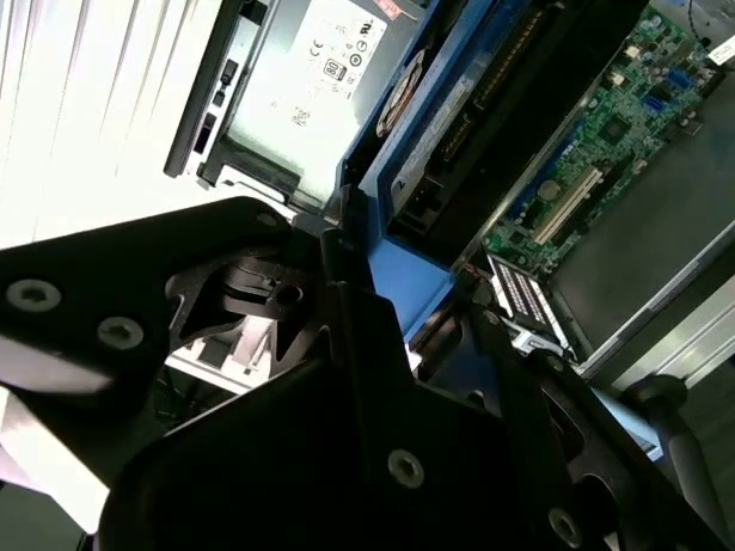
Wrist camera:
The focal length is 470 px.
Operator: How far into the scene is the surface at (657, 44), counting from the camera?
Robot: 38.4cm
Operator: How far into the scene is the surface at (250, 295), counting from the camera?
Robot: 10.7cm
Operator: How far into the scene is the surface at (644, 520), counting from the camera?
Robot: 9.1cm
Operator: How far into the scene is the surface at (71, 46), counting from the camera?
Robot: 41.1cm
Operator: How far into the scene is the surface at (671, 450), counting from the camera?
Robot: 54.8cm
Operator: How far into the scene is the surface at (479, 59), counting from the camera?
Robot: 12.5cm
